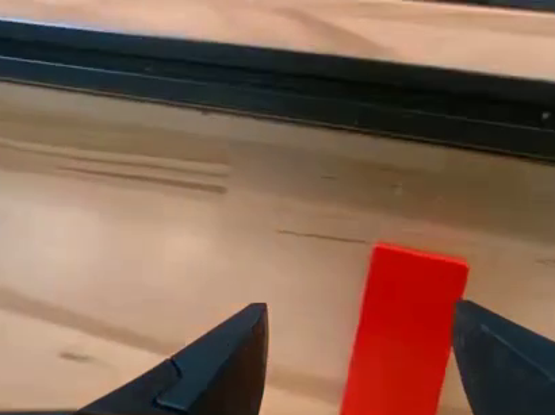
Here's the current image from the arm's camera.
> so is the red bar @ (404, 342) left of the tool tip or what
no
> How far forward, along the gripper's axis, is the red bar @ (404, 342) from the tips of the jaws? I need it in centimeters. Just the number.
2.5
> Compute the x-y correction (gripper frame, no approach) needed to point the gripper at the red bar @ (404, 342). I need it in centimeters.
right by 1.5; down by 2.3
